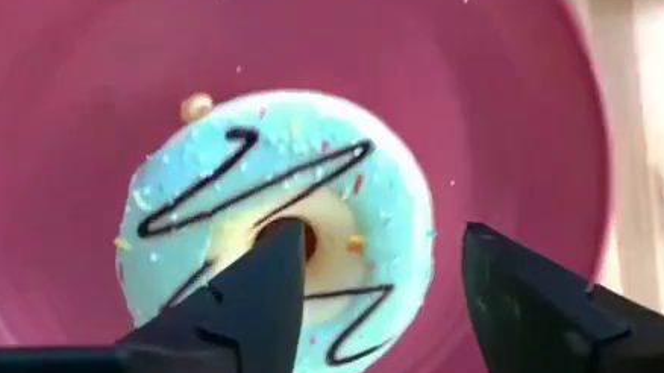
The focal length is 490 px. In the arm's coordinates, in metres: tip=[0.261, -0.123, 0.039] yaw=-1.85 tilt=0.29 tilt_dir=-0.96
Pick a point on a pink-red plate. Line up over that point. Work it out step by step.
Pink-red plate: at (15, 111)
Where the gripper would land: (385, 241)
Error right in the picture ≈ -0.088 m
Error up in the picture ≈ 0.029 m
Picture right, in the arm's axes = (cos(yaw), sin(yaw)) = (cos(-1.85), sin(-1.85)) = (-0.276, -0.961)
Picture up, in the arm's axes = (-sin(yaw), cos(yaw)) = (0.961, -0.276)
Move = error right * picture right + error up * picture up = -0.088 * (-0.276, -0.961) + 0.029 * (0.961, -0.276) = (0.052, 0.077) m
Goal = tip + move = (0.261, -0.123) + (0.052, 0.077) = (0.313, -0.046) m
Distance to move = sqrt(0.052^2 + 0.077^2) = 0.093 m
Lined up already (within 0.02 m)? 0.093 >= 0.02, so no
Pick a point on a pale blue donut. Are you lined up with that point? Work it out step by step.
Pale blue donut: at (278, 220)
Where the gripper would land: (385, 241)
Error right in the picture ≈ -0.023 m
Error up in the picture ≈ 0.006 m
Picture right, in the arm's axes = (cos(yaw), sin(yaw)) = (cos(-1.85), sin(-1.85)) = (-0.276, -0.961)
Picture up, in the arm's axes = (-sin(yaw), cos(yaw)) = (0.961, -0.276)
Move = error right * picture right + error up * picture up = -0.023 * (-0.276, -0.961) + 0.006 * (0.961, -0.276) = (0.012, 0.020) m
Goal = tip + move = (0.261, -0.123) + (0.012, 0.020) = (0.273, -0.103) m
Distance to move = sqrt(0.012^2 + 0.020^2) = 0.023 m
Lined up (within 0.02 m)? 0.023 >= 0.02, so no
